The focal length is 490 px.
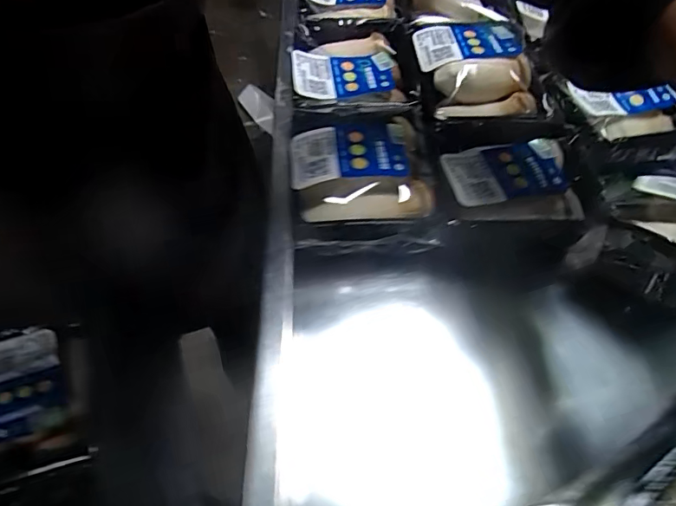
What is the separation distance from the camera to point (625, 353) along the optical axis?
383 mm

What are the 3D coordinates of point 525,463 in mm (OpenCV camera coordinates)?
(131, 147, 338)

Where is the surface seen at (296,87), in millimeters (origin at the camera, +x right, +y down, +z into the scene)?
(-40, -161, 471)

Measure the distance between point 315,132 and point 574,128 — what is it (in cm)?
23.3

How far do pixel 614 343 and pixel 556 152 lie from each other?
0.556 ft

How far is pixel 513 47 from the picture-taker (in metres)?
0.464

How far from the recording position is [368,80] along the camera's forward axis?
0.485 meters

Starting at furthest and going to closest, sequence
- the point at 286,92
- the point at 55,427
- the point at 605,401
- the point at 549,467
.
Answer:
the point at 286,92 → the point at 55,427 → the point at 605,401 → the point at 549,467

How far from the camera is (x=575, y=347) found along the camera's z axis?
0.392 metres

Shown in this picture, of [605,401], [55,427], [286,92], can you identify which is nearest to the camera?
[605,401]

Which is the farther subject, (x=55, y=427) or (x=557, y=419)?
(x=55, y=427)

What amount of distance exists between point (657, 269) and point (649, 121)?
0.716 feet

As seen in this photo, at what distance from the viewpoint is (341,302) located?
40.6cm

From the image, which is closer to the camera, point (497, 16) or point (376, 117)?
point (376, 117)

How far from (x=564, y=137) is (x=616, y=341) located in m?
0.184

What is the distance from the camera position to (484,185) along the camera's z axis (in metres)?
0.402

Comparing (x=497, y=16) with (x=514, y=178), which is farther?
(x=497, y=16)

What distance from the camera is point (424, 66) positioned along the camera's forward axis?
47.2 cm

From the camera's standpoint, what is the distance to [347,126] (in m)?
0.419

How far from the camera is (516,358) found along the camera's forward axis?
1.269ft

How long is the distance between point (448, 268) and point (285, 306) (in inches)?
6.02

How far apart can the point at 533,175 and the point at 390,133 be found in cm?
12.6

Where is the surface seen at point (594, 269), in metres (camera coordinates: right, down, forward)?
(0.204, 0.013, 0.385)
